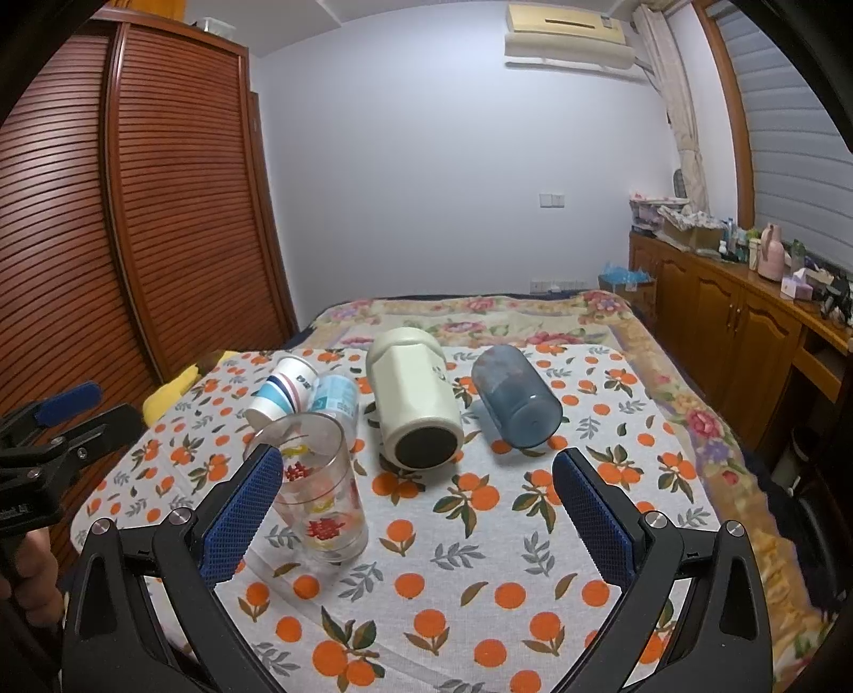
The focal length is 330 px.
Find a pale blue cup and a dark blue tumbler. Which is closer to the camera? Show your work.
Pale blue cup: pixel (336, 397), depth: about 31.8 cm
Dark blue tumbler: pixel (515, 403), depth: about 28.2 cm
Comparison: 28.2 < 31.8
Closer: dark blue tumbler
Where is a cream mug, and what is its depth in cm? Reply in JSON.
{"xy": [413, 405], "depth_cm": 26.7}
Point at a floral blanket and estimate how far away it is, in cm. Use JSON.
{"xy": [480, 320], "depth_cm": 125.7}
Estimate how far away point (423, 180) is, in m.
1.946
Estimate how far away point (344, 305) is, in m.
1.547
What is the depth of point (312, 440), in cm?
19.7
